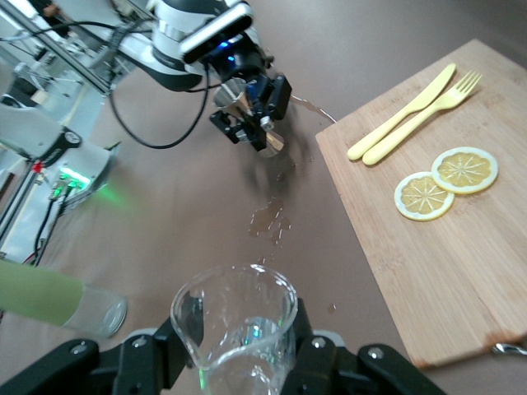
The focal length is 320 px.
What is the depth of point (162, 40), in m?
0.50
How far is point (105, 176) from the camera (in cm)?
92.6
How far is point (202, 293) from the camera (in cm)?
15.9
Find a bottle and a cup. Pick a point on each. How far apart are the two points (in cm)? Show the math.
Bottle: pixel (41, 294), depth ~ 44.7 cm
Cup: pixel (233, 314), depth ~ 16.9 cm
Difference in the image plane ~ 30.9 cm
Depth difference = 44.7 - 16.9 = 27.8 cm
Distance = sqrt(difference in the image plane**2 + depth difference**2) = sqrt(30.9**2 + 27.8**2) = 41.6 cm
